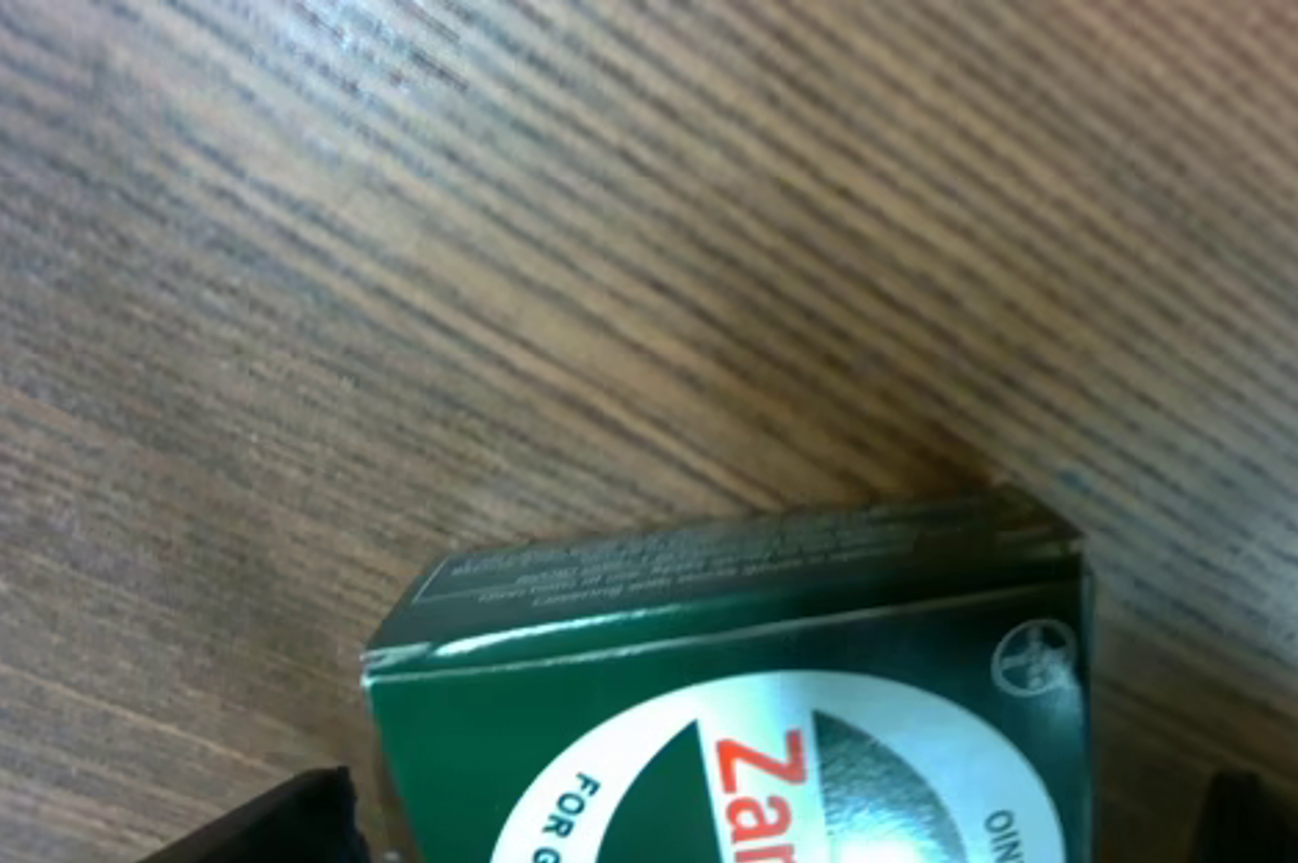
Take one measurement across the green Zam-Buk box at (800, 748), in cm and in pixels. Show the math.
Actual size ~ 6.1 cm
Endpoints: (391, 764), (1085, 738)
Size in pixels = sqrt((1085 - 391)**2 + (764 - 738)**2) = 694 px
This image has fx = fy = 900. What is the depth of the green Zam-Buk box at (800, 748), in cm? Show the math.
Distance = focal length * actual size / size in pixels = 900 * 6.1 / 694 = 7.9 cm
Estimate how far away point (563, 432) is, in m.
0.095
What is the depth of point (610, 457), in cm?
9.6
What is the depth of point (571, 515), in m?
0.098
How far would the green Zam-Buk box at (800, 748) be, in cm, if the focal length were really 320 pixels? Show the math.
Distance = focal length * actual size / size in pixels = 320 * 6.1 / 694 = 2.8 cm
